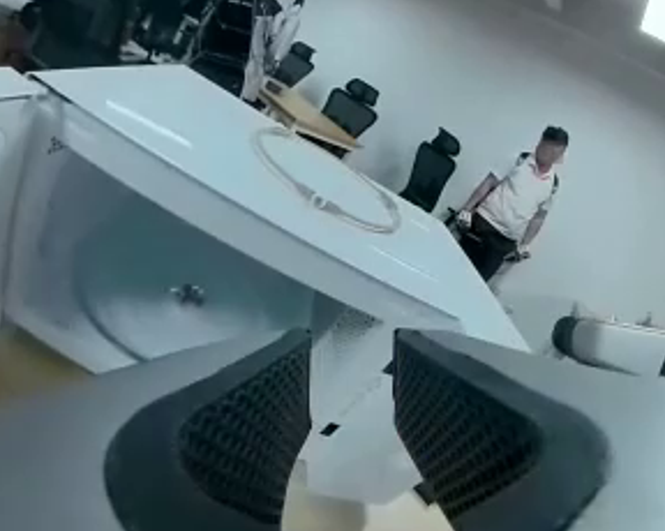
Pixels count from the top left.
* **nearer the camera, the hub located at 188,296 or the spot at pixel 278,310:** the hub located at 188,296
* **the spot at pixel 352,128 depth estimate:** 2.953 metres
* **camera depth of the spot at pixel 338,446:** 0.337 metres
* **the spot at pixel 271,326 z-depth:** 0.471 metres
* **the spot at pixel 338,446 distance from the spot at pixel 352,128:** 2.971 metres
